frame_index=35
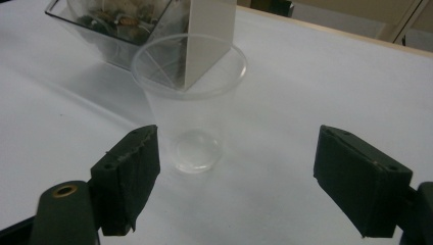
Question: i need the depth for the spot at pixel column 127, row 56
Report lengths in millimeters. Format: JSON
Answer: {"result_mm": 224}

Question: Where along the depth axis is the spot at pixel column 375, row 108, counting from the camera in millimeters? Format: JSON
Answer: {"result_mm": 258}

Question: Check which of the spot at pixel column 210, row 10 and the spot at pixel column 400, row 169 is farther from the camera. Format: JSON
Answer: {"result": "spot at pixel column 210, row 10"}

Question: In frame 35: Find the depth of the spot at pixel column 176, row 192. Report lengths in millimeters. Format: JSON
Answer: {"result_mm": 179}

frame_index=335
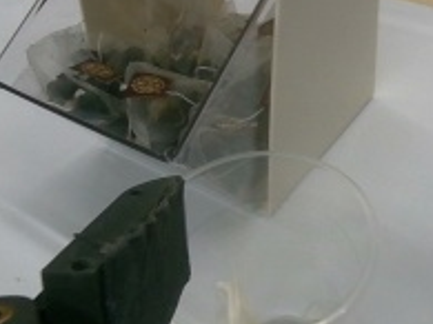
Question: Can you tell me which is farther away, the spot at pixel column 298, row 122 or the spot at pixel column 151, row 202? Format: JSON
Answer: {"result": "spot at pixel column 298, row 122"}

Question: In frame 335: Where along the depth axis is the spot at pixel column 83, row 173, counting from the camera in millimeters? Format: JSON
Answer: {"result_mm": 315}

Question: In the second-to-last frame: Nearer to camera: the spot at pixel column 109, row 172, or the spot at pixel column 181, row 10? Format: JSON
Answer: {"result": "spot at pixel column 109, row 172"}

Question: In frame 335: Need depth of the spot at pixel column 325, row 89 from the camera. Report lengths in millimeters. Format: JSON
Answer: {"result_mm": 258}

